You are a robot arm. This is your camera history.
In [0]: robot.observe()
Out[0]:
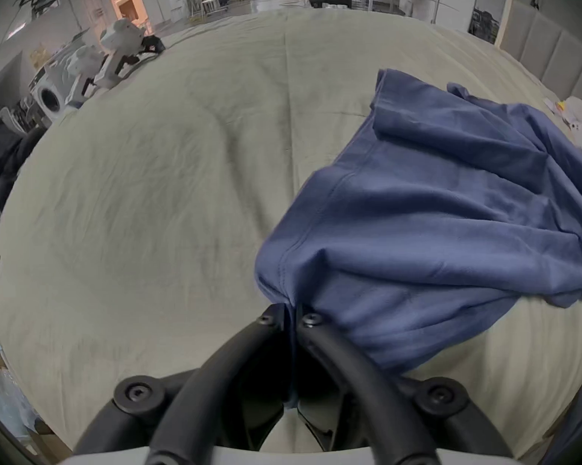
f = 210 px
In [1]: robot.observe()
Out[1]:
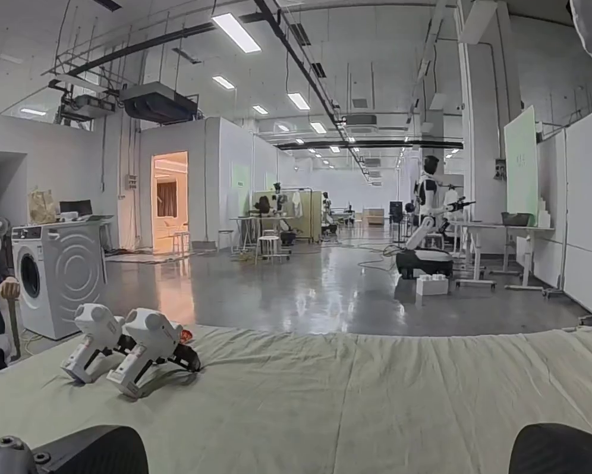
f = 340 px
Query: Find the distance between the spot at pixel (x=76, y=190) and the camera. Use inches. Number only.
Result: 252.1
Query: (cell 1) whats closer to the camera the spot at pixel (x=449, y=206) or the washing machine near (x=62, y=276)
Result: washing machine near (x=62, y=276)
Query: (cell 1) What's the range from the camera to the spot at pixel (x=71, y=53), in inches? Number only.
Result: 209.8
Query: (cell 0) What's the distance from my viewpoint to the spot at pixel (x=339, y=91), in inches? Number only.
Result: 7.3
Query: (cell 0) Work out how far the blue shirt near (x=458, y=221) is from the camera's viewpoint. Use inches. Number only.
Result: 4.4
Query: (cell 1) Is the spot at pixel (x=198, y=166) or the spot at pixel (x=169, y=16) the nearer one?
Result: spot at pixel (x=169, y=16)
